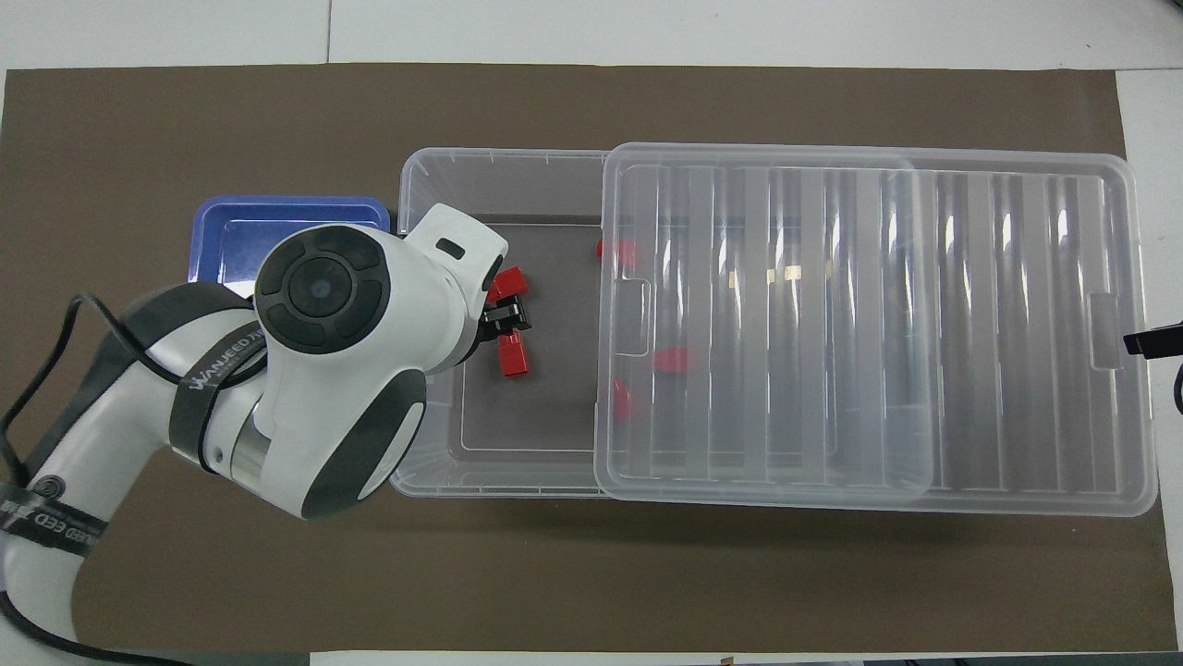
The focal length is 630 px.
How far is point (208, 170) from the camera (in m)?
0.885
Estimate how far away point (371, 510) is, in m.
0.836
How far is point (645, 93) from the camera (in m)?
0.893
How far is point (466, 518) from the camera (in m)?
0.833
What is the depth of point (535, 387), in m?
0.848
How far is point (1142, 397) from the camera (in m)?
0.656
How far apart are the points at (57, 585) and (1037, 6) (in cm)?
125.7
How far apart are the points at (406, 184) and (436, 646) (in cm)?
57.7
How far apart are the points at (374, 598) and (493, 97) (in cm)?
69.2
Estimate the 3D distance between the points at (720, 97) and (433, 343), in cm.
66.1
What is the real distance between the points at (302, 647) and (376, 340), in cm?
67.0
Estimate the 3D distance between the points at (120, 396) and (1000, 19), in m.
1.133
